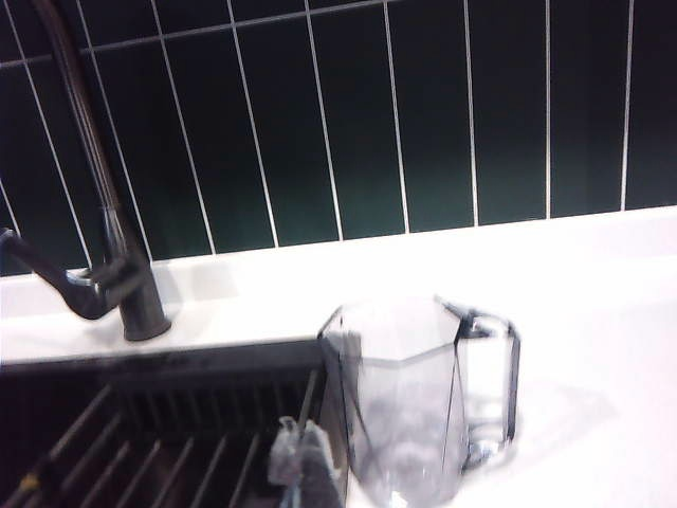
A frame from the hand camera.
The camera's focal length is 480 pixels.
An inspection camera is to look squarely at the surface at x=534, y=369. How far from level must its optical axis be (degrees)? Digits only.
90
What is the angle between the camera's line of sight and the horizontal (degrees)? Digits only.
20
